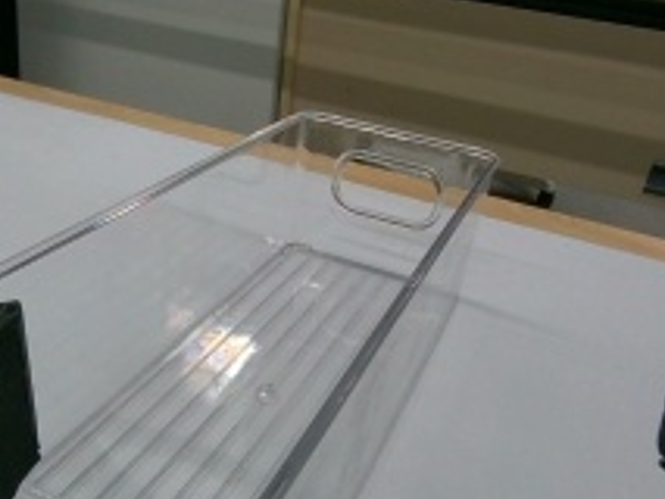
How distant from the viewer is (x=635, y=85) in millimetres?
1328

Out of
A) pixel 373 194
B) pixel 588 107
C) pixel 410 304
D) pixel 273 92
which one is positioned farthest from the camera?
pixel 273 92

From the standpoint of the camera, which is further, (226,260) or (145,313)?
(226,260)

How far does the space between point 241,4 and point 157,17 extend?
0.228 m

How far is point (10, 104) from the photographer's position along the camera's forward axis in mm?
525

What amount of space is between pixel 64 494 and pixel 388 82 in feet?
4.559

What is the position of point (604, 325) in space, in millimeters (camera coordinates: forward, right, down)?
(333, 129, 37)

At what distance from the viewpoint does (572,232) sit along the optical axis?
490 millimetres

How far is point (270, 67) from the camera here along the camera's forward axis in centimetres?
156.5

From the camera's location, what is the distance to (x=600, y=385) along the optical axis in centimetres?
28.7

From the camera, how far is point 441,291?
0.826 feet

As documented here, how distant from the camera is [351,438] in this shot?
0.164 metres

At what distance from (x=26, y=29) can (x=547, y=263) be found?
175.6cm

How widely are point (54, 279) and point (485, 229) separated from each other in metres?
0.288

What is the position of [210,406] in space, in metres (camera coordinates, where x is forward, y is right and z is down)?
(0.239, -0.044, 0.057)

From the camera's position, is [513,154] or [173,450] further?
[513,154]

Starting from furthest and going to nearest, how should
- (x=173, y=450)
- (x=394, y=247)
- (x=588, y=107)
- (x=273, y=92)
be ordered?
1. (x=273, y=92)
2. (x=588, y=107)
3. (x=394, y=247)
4. (x=173, y=450)

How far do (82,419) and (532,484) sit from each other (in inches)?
6.05

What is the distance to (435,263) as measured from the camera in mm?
214

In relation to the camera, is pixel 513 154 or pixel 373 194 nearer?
pixel 373 194

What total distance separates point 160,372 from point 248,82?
1420mm

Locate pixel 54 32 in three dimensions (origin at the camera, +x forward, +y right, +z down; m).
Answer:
(1.732, -0.721, -0.561)

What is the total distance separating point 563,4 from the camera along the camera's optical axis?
3.399ft
